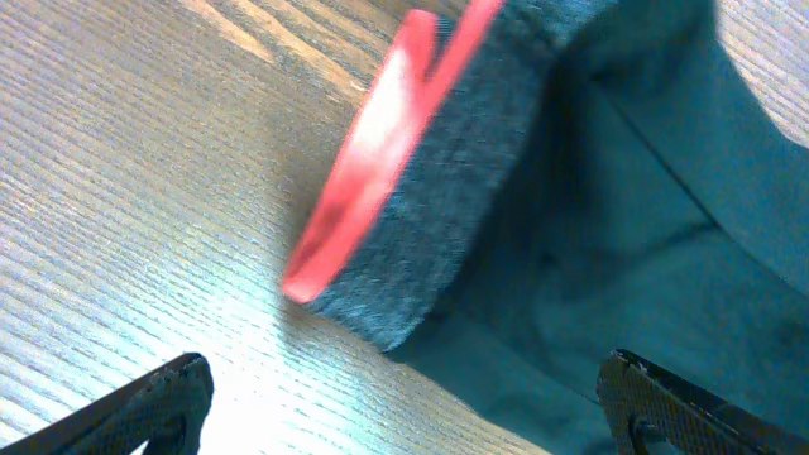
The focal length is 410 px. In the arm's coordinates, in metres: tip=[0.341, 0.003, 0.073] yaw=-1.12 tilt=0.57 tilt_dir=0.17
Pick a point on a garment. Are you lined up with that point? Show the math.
Garment: at (638, 257)
Spot straight below the gripper: (372, 325)
Offset right in the image: about 0.128 m
Offset up in the image: about 0.030 m
Image right, in the arm's axes = (cos(yaw), sin(yaw)) = (cos(-1.12), sin(-1.12)) = (0.436, -0.900)
Image up, in the arm's axes = (-sin(yaw), cos(yaw)) = (0.900, 0.436)
Move = offset right * image right + offset up * image up = 0.128 * (0.436, -0.900) + 0.030 * (0.900, 0.436) = (0.083, -0.102) m
Target = tip + move = (0.341, 0.003) + (0.083, -0.102) = (0.424, -0.099) m
Distance to move = sqrt(0.083^2 + (-0.102)^2) = 0.132 m
Lined up (within 0.02 m)? 0.132 >= 0.02, so no
